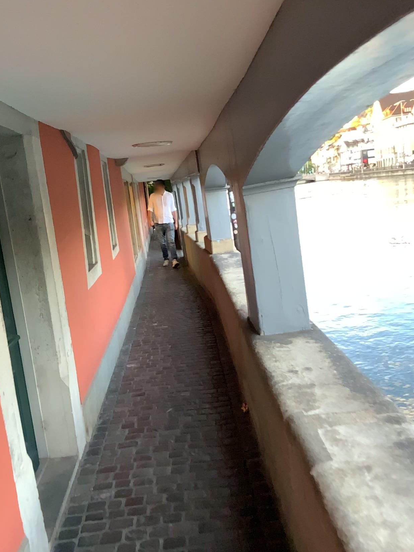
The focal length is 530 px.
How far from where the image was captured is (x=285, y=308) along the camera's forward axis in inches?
119

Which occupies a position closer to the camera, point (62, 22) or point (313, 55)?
point (313, 55)

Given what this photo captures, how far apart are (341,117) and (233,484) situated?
1.89 metres

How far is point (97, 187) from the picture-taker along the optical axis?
480cm

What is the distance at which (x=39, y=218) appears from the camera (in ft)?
9.81

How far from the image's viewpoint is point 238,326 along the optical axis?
367cm

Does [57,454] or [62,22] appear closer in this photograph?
[62,22]

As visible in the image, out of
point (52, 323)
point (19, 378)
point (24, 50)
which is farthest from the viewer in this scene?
point (52, 323)

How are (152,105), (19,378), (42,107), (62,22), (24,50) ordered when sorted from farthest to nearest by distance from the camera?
(152,105)
(42,107)
(19,378)
(24,50)
(62,22)

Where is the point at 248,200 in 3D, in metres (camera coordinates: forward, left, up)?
(3.05, -0.24, 0.43)

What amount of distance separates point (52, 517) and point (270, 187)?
201 centimetres

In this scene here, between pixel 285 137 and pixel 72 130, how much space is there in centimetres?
199

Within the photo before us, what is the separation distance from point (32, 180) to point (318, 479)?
2.19 meters

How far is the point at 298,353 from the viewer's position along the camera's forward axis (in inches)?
104

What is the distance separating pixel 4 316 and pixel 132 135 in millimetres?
2386

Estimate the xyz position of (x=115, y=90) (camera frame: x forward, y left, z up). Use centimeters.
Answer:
(233, 40, 82)

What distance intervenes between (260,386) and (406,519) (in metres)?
1.10

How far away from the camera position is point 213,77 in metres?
2.24

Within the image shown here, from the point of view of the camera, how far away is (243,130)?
2494 millimetres

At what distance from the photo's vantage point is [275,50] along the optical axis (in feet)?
5.03

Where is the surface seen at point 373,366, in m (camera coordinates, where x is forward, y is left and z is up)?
(2.38, -0.74, -0.40)

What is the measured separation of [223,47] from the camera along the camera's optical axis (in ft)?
5.94

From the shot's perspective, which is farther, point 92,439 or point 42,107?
point 92,439
